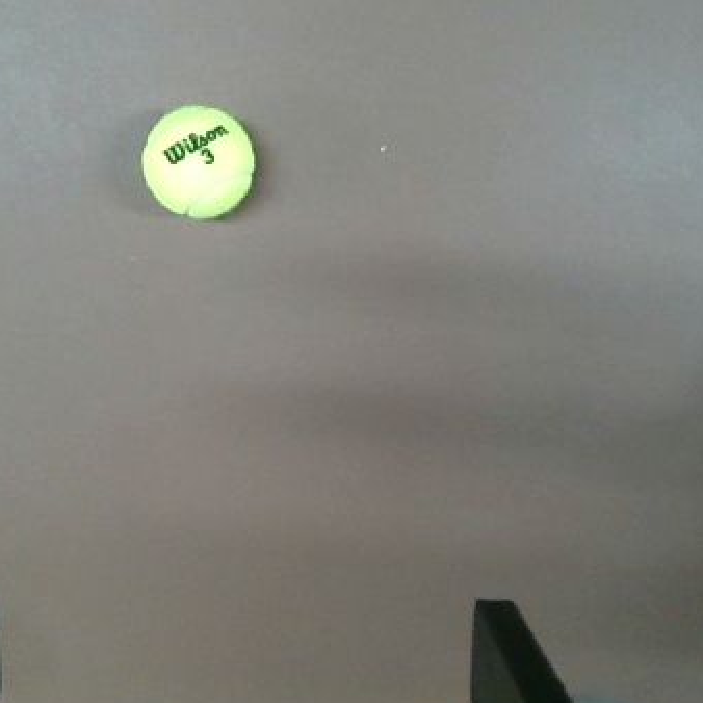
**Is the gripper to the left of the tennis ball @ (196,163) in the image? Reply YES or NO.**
NO

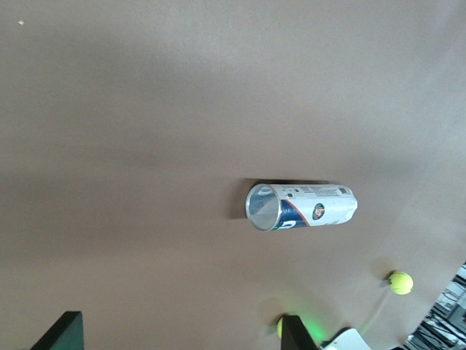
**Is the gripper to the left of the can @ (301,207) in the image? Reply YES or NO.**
YES

